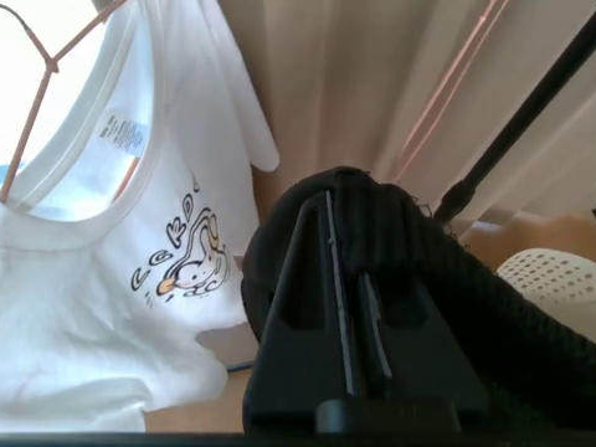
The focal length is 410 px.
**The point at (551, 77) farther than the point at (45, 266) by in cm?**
7.1 cm

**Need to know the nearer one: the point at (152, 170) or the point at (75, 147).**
The point at (75, 147)

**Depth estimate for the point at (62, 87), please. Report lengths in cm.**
28.4 cm

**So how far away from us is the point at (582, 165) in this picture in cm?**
108.0 cm

